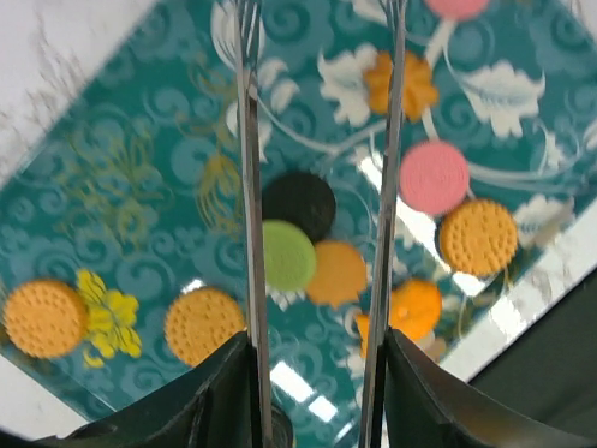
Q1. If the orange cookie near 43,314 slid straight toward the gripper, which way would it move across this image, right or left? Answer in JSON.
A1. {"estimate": "right"}

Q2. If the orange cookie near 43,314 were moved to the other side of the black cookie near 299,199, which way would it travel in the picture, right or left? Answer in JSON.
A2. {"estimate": "right"}

